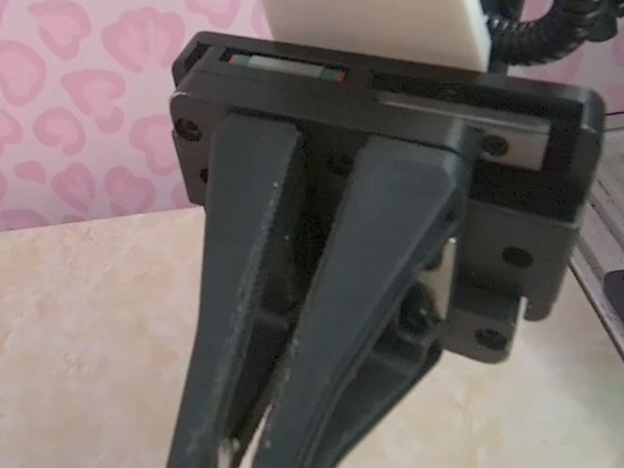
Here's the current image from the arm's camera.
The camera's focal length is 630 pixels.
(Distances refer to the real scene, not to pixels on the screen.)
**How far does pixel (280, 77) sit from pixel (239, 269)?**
0.046 meters

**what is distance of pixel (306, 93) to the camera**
0.145 meters

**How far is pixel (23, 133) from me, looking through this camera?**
0.674 meters

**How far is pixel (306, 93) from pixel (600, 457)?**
0.357 meters

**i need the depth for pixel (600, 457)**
0.423 meters

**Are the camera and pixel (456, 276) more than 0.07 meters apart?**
Yes

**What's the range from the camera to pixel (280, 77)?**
0.148 meters

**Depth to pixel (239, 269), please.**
0.130 meters

